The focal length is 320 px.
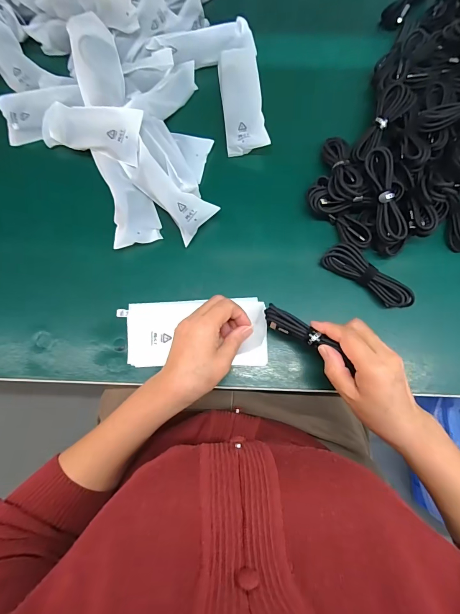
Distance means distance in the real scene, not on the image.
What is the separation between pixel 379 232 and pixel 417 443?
23.5cm

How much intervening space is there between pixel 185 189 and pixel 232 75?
0.611 feet

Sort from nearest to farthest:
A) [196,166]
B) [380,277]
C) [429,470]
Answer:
1. [429,470]
2. [380,277]
3. [196,166]

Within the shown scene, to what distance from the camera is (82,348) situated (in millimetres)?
398

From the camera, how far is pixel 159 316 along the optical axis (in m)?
0.407

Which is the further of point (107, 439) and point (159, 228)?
point (159, 228)

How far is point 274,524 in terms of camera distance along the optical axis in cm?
20.9

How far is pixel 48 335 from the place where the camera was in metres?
0.402

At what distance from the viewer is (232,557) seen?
189mm

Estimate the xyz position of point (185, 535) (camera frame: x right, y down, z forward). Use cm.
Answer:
(-2.7, 13.9, 19.8)

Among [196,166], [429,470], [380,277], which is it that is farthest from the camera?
[196,166]

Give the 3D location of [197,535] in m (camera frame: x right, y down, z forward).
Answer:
(-0.020, 0.139, 0.198)

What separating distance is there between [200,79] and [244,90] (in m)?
0.083

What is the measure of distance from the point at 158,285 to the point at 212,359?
142 mm

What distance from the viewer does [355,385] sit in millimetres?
318

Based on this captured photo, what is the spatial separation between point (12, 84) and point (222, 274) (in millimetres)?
411

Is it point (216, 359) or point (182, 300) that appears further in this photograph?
point (182, 300)

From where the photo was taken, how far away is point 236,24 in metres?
0.457

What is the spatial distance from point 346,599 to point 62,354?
0.362m

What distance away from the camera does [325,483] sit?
0.233 metres

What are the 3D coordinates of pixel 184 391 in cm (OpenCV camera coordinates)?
(-4.5, 8.4, 32.0)

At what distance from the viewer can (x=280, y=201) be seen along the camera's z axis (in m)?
0.438
